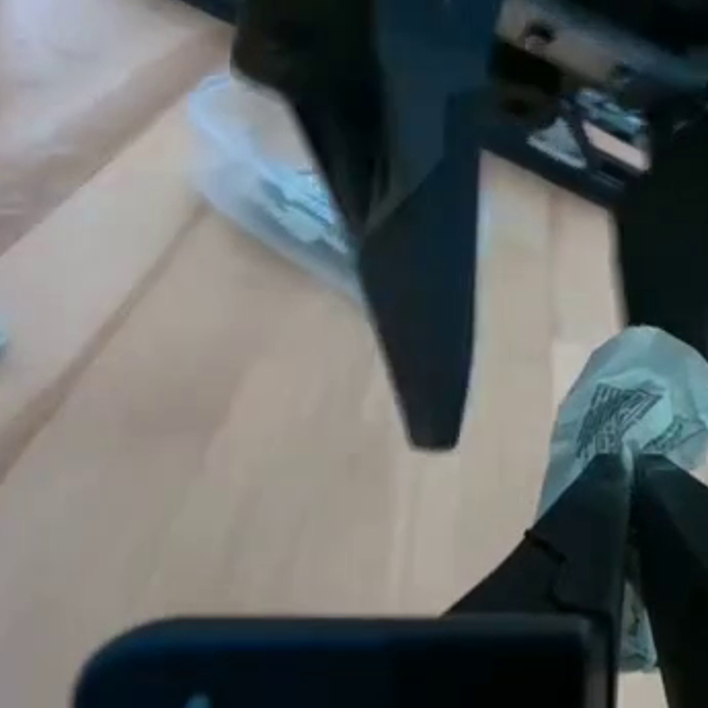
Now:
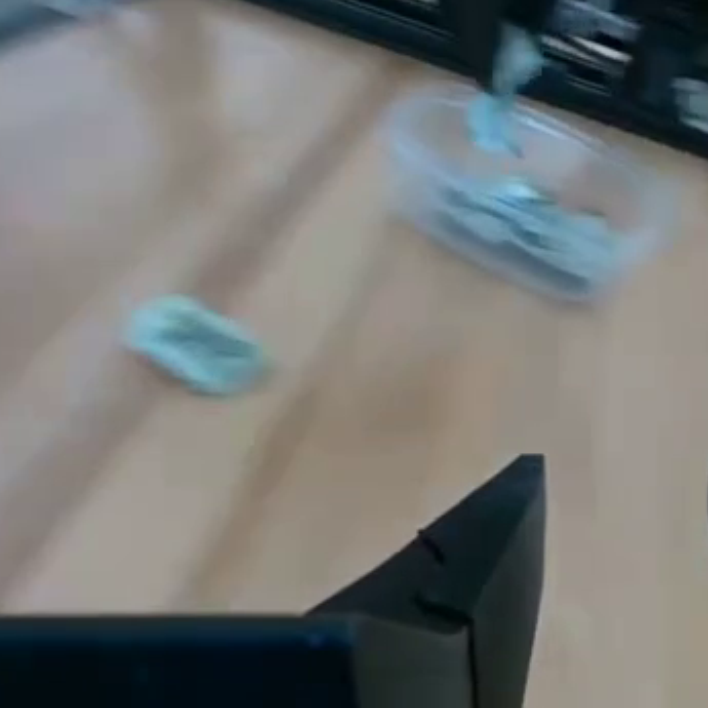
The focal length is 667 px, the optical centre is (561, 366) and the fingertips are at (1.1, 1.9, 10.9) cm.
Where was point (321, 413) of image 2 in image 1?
[72, 414]
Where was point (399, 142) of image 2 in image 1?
[212, 125]
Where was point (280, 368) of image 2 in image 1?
[20, 358]
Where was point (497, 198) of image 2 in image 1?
[314, 196]
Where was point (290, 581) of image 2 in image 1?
[8, 595]
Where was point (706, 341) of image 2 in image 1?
[522, 361]
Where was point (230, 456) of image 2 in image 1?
out of view
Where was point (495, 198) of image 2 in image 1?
[312, 196]
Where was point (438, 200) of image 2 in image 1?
[251, 190]
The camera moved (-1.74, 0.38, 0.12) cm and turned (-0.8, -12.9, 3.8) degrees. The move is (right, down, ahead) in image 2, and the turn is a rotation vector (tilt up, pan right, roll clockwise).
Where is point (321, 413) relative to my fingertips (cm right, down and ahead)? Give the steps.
Same point in image 1: (72, 414)
Lens distortion: too large to triangulate
Depth by eye: about 24.8 cm
Right of the camera = (x - centre x) * depth / focal length = (321 - 561) * 24.8 / 667 = -8.9 cm
Down from the camera = (y - centre y) * depth / focal length = (413 - 366) * 24.8 / 667 = 1.7 cm
From the fingertips = (right, down, depth) - fingertips = (-8.9, 1.7, 24.8) - (1.1, 1.9, 10.9) = (-10.0, -0.2, 13.9) cm
Is that point where the fingertips would close? no
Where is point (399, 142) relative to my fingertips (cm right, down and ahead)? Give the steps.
Same point in image 1: (212, 125)
Lens distortion: small, but the shift is too small to rely on once the turn is undone
Depth by eye: about 32.2 cm
Right of the camera = (x - centre x) * depth / focal length = (399 - 561) * 32.2 / 667 = -7.8 cm
Down from the camera = (y - centre y) * depth / focal length = (142 - 366) * 32.2 / 667 = -10.8 cm
From the fingertips = (right, down, depth) - fingertips = (-7.8, -10.8, 32.2) - (1.1, 1.9, 10.9) = (-8.9, -12.7, 21.3) cm
Is that point where the fingertips would close? no
